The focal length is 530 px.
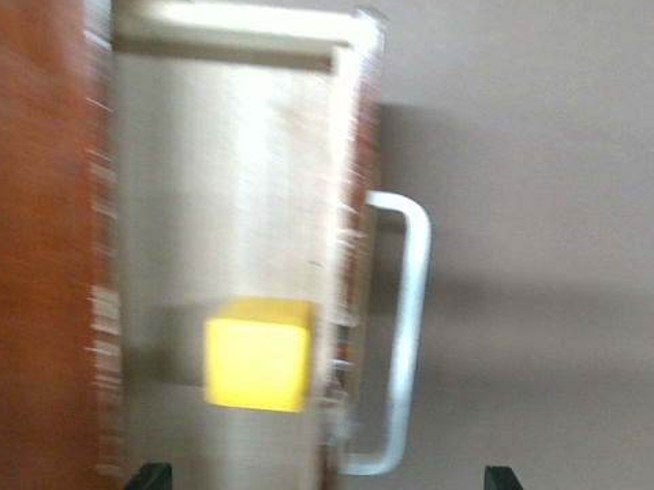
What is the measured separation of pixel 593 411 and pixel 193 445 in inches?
13.06

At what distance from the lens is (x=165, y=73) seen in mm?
272

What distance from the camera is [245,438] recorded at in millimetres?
319

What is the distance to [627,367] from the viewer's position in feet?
1.388

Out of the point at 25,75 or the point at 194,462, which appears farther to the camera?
the point at 194,462

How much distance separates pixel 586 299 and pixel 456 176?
0.484 ft

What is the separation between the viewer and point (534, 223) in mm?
414

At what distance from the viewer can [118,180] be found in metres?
0.274

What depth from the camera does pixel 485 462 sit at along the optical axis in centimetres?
45.6

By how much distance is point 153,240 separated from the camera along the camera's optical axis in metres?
0.296

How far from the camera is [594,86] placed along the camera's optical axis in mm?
390

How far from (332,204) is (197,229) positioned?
0.269 ft

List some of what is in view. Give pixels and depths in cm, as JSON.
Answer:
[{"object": "block", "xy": [257, 354], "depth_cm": 25.7}, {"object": "drawer", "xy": [216, 204], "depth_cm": 29.4}, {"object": "handle", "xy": [403, 340], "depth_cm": 44.4}]

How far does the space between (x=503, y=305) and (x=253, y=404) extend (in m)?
0.249

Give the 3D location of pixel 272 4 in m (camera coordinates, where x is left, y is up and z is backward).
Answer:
(0.040, 0.180, -0.410)

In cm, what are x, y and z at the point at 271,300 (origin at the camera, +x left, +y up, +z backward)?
(3.1, -3.1, -29.4)

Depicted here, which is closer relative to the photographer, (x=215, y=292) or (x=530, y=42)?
(x=215, y=292)

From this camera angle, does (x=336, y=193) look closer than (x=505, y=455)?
Yes
